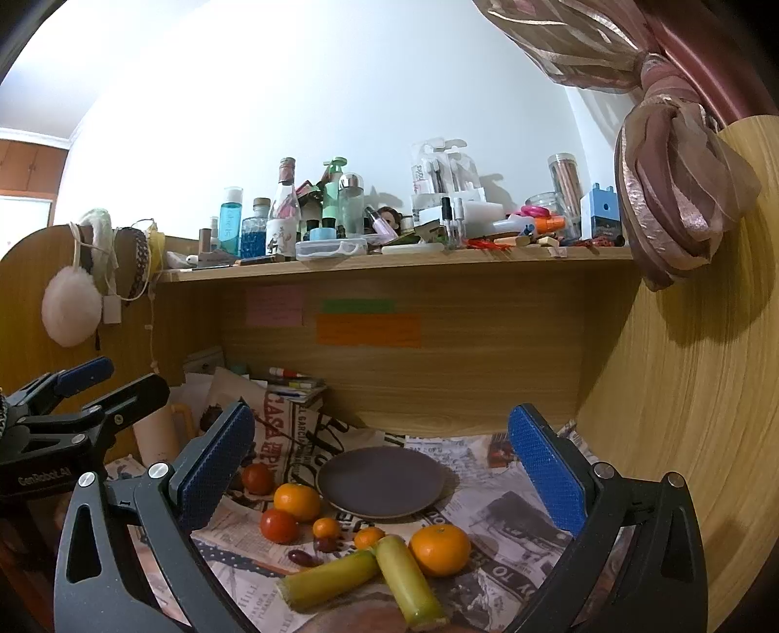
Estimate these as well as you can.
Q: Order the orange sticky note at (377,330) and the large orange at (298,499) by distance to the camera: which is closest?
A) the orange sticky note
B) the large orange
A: B) the large orange
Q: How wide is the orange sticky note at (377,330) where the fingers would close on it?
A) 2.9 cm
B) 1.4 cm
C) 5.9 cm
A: C) 5.9 cm
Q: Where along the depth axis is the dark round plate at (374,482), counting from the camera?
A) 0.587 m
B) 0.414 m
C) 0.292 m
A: B) 0.414 m
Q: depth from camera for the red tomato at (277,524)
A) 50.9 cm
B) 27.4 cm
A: B) 27.4 cm
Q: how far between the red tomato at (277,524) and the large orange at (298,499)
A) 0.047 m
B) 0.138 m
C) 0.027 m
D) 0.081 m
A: A) 0.047 m
